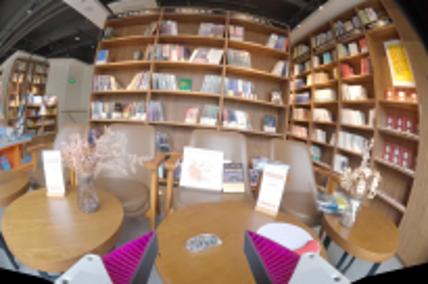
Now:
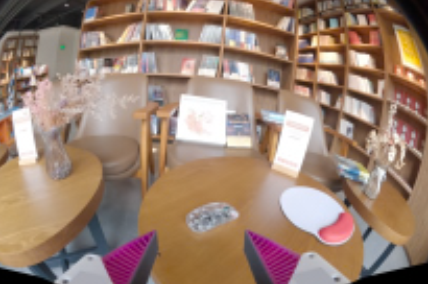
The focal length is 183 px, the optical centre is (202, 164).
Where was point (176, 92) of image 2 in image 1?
[180, 140]
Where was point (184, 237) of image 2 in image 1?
[183, 255]
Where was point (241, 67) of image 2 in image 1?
[239, 115]
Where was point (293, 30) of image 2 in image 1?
[287, 74]
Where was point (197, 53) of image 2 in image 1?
[199, 102]
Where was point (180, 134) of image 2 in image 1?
[183, 181]
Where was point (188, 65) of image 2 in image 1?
[191, 114]
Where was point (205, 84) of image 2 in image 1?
[205, 137]
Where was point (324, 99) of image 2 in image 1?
[320, 137]
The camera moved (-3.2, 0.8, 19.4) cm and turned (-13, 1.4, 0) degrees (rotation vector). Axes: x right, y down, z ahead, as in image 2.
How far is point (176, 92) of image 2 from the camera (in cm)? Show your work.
Same point in image 1: (180, 140)
Lens distortion: small
Without the rotation = (180, 140) rotated by (13, -1.4, 0) degrees = (174, 96)
Parallax in y = 96 - 92 = 4 px, too small to triangulate
Estimated depth ≈ 216.4 cm
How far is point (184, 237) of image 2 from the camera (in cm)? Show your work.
Same point in image 1: (183, 255)
Lens distortion: too large to triangulate
Estimated depth ≈ 33.3 cm
